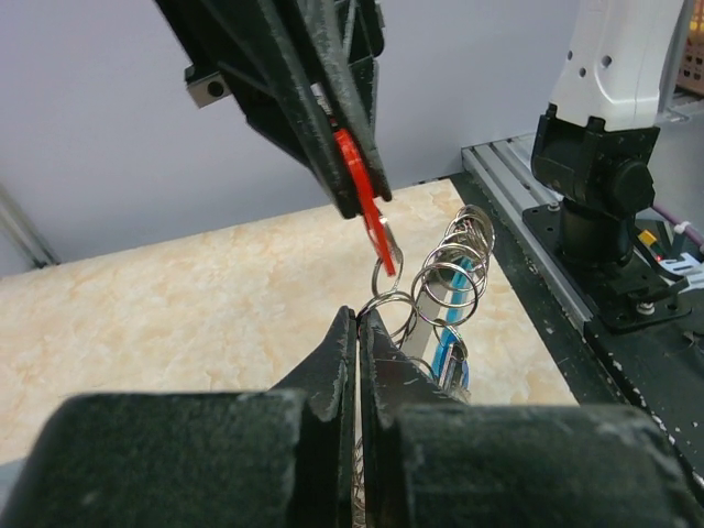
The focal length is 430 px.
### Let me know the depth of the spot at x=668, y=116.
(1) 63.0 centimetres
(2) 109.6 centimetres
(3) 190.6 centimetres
1

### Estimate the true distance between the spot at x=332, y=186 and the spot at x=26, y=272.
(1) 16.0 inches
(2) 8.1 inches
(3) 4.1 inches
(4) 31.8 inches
4

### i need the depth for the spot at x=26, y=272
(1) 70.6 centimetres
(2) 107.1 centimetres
1

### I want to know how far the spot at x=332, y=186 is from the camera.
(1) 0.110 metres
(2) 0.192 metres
1

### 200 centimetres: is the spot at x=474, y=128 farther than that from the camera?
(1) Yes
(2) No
2

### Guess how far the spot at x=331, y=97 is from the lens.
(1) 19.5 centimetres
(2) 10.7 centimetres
2

